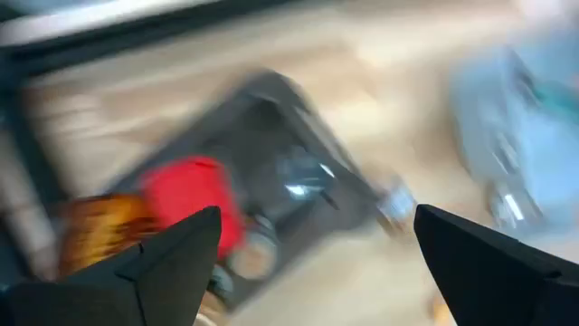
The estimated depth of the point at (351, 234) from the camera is 0.299 m.
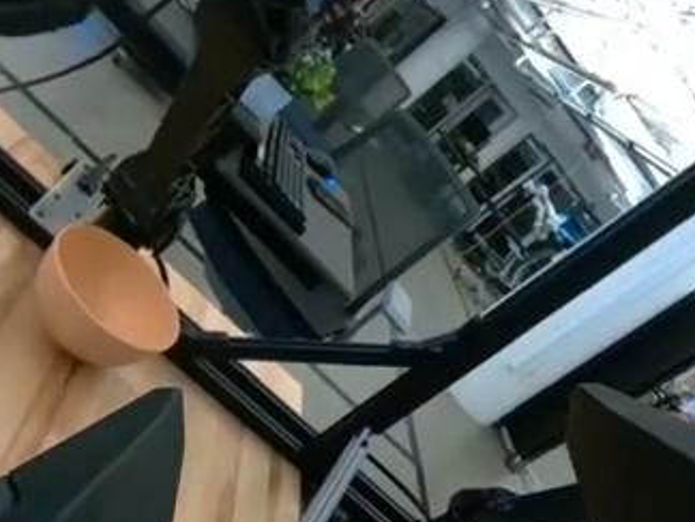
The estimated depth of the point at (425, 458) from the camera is 3.655 m.
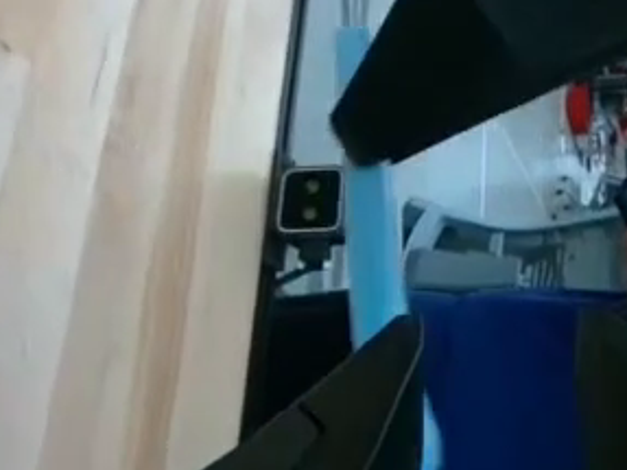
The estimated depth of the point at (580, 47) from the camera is 0.104 m.
